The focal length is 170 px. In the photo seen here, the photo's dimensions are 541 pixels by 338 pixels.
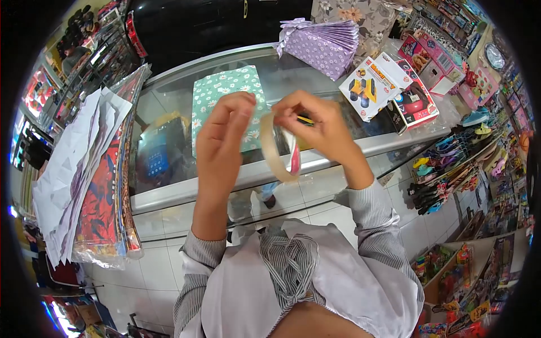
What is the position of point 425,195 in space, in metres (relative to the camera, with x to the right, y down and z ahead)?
(1.248, 0.173, 1.023)

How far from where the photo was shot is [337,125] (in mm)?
190

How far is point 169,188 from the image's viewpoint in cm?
25.2

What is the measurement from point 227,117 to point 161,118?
1.604 ft

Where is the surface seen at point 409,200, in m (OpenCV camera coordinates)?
(1.349, 0.255, 1.332)

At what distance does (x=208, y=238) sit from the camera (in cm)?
23.9

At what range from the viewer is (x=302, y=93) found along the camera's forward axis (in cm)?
17.7

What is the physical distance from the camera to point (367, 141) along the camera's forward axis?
0.288 meters

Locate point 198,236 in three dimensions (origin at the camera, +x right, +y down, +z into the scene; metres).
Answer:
(-0.116, 0.094, 0.234)

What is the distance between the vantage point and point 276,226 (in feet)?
1.662

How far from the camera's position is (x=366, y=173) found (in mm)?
240

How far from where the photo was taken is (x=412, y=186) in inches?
44.27

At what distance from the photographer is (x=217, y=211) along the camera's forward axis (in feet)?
0.691
